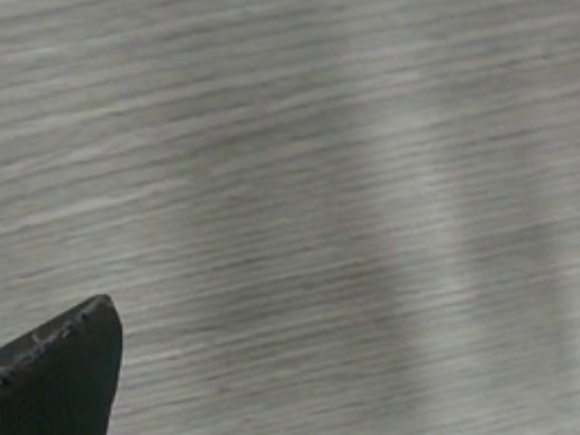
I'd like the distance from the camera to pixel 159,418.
Somewhere near 21.3 centimeters.
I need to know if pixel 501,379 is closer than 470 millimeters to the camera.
yes
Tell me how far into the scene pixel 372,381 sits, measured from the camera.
Somewhere near 21.2 centimeters.
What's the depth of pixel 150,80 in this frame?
It's roughly 21.4 centimeters from the lens.
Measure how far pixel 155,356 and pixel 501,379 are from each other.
I'd say 8.2 centimeters.
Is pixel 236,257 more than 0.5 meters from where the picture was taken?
no
